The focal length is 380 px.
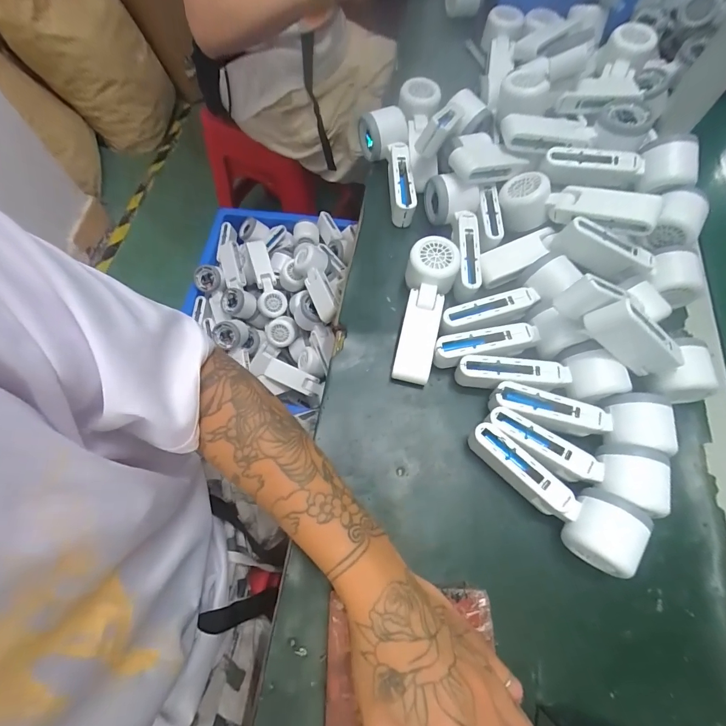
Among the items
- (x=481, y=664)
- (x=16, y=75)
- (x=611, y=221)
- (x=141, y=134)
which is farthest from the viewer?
(x=141, y=134)

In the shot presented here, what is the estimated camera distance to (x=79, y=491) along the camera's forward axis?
0.23m

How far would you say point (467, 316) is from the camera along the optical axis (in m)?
0.41

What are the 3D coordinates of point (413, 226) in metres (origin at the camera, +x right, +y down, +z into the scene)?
(0.066, -0.180, 0.500)

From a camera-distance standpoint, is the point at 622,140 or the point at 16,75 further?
the point at 16,75

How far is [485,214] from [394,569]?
1.314ft

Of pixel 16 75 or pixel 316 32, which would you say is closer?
pixel 316 32

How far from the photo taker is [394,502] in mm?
374

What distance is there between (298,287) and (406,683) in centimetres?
67.3

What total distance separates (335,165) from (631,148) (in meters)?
0.66

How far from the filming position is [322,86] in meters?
0.79

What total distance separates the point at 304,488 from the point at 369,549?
6.6cm

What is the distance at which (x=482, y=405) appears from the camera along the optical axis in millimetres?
409

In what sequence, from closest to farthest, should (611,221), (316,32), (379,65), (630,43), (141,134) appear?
(611,221) → (630,43) → (316,32) → (379,65) → (141,134)

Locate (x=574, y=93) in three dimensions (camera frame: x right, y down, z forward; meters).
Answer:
(0.264, -0.336, 0.472)

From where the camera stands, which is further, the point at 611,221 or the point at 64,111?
the point at 64,111

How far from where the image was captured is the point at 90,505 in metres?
0.24

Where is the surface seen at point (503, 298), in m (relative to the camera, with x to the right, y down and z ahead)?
(0.153, -0.071, 0.413)

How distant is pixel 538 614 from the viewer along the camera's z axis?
1.124 feet

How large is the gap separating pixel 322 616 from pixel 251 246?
0.72m

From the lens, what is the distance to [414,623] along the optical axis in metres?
0.26

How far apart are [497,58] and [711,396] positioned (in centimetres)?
58.8

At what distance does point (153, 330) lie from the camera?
0.917 feet
